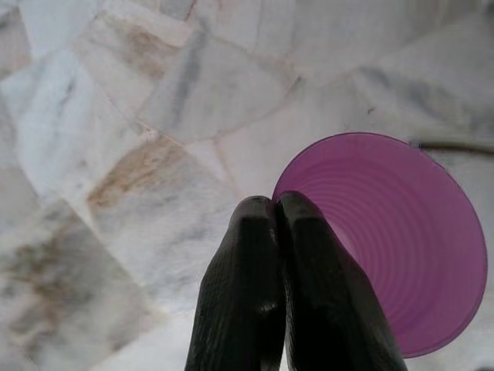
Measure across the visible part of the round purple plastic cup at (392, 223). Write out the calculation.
Real span ≈ 7.6 cm
Edges: (323, 139), (471, 318)
Span in pixels = √((471 - 323)² + (318 - 139)²) = 232 px
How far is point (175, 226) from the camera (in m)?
0.765
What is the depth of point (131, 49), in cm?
88.2
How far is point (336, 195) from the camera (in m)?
0.144
